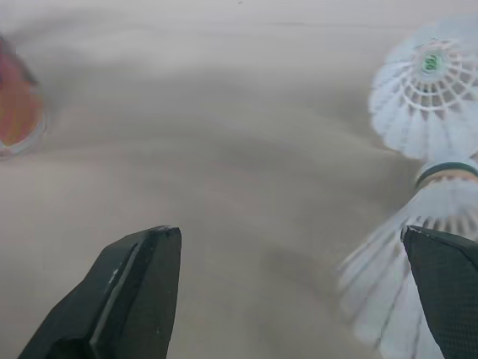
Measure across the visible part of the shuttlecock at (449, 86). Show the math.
Actual size ≈ 6.2 cm
Endpoints: (449, 19), (449, 152)
Size in pixels = 152 − 19 = 133 px
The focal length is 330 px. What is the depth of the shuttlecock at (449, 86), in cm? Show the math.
Depth = focal length × actual size / size in pixels = 330 × 6.2 / 133 = 15.4 cm
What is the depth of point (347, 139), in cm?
17.1
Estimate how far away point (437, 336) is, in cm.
8.2
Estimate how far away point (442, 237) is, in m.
0.084
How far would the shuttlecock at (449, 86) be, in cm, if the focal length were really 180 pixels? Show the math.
Depth = focal length × actual size / size in pixels = 180 × 6.2 / 133 = 8.4 cm
